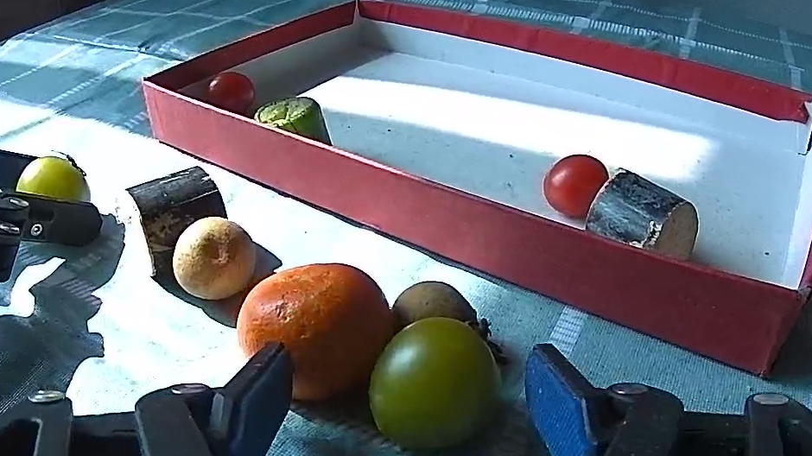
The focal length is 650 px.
Operator: Asked to hand over the left-hand one of the two as seen in the picture, which would you give, the yellow-green fruit located at [58, 178] or the pale yellow-brown round fruit located at [216, 256]?
Robot: The yellow-green fruit
Operator: Starting from the middle of the photo, should the arm slide left or right to touch the pale yellow-brown round fruit located at [216, 256]?
Robot: Left
Operator: If you were moving the yellow-green fruit located at [58, 178] instead, would you move it left or right, as the camera sees it, to put it dead centre?
Robot: Right
Operator: Sorting by position in the frame with the highest in the image listed first, which of the pale yellow-brown round fruit located at [216, 256] or the yellow-green fruit located at [58, 178] comes first?
Robot: The yellow-green fruit
